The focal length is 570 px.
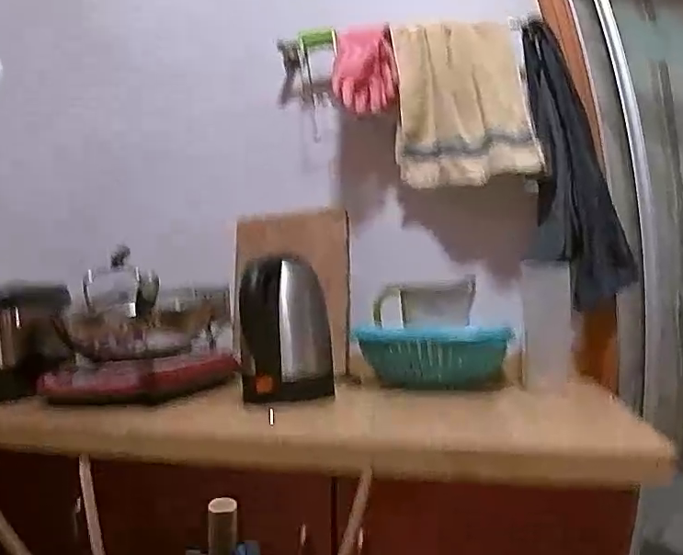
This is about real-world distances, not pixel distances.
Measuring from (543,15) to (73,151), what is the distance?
4.048 ft

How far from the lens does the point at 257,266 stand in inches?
32.25

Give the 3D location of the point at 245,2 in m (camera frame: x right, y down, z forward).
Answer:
(-0.197, -0.713, 1.305)

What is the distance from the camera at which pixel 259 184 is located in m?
1.278

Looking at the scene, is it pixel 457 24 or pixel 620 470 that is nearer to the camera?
pixel 620 470

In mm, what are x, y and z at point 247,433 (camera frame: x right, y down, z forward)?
(-114, 190, 665)

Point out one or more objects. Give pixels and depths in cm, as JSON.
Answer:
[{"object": "teal basket", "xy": [430, 347], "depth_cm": 88.6}, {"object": "wooden counter", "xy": [308, 430], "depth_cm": 67.1}, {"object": "kettle", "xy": [283, 326], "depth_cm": 82.3}]

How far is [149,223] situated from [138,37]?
0.542 metres

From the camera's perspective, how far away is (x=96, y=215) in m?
1.382

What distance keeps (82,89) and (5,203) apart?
419mm

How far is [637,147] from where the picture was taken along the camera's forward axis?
1158mm

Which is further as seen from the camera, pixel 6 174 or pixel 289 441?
pixel 6 174

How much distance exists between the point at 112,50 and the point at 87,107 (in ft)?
0.586

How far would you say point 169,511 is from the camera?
685 mm

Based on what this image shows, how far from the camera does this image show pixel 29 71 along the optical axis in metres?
1.470

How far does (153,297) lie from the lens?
0.769 m

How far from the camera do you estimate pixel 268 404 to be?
2.694 ft

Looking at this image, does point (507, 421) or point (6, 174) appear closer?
point (507, 421)
